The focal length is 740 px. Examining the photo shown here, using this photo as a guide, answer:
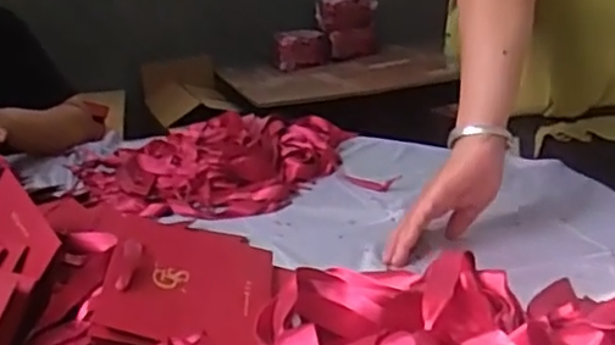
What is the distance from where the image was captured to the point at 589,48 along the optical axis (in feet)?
3.12

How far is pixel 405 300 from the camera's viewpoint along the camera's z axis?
1.603ft

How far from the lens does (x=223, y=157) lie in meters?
1.01

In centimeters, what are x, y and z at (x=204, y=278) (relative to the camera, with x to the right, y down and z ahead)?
(-8.9, 9.2, 63.9)

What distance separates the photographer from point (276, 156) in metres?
1.02

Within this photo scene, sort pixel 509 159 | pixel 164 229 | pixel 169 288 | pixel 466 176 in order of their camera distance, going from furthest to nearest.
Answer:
pixel 509 159 → pixel 466 176 → pixel 164 229 → pixel 169 288

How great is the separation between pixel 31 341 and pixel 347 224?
15.03 inches

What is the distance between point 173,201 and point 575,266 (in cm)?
48.6

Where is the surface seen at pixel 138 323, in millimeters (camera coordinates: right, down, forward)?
(-131, 118, 574)

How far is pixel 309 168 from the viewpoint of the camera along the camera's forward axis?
3.349 feet

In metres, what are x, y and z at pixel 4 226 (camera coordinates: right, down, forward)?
(-0.266, 0.047, 0.642)

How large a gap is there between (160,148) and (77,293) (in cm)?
42.8

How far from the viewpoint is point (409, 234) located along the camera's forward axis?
0.74 metres

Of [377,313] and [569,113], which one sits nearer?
[377,313]

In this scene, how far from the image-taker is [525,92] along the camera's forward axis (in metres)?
0.96

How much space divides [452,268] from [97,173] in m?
0.72

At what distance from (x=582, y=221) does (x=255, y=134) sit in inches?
17.63

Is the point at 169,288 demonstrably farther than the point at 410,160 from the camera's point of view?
No

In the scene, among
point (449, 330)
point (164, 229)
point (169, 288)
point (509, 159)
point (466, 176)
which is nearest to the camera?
point (449, 330)

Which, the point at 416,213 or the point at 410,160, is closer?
the point at 416,213

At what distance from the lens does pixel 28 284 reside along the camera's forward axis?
1.885ft

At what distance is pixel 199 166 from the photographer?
1.00m

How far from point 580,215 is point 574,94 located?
0.20 metres
